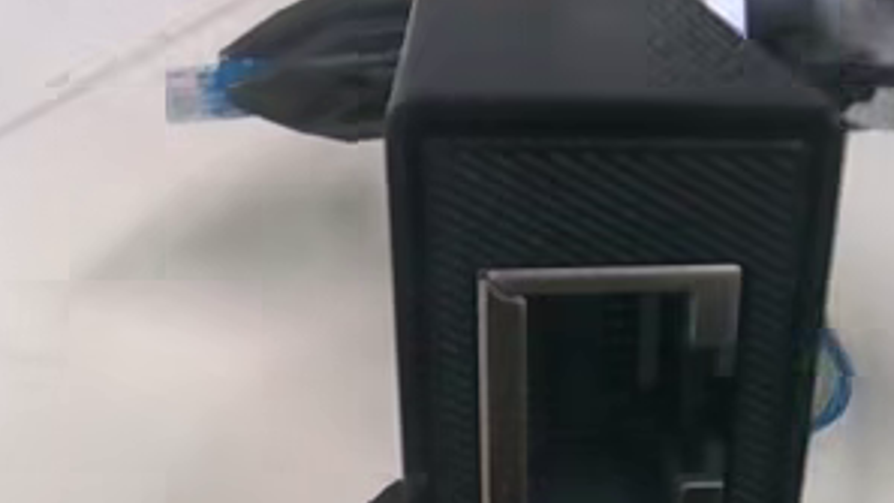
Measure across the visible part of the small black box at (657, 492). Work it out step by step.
Actual size ~ 2.1 cm
Endpoints: (410, 492), (799, 492)
Size in pixels = 799 - 410 = 389 px
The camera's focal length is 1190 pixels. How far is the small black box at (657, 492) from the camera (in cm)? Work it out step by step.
Distance from the camera = focal length * actual size / size in pixels = 1190 * 2.1 / 389 = 6.4 cm
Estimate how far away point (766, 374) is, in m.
0.063
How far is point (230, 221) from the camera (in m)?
0.337
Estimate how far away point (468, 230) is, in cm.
6.2
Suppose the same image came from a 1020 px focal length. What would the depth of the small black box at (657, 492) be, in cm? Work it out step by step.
Distance from the camera = focal length * actual size / size in pixels = 1020 * 2.1 / 389 = 5.5 cm
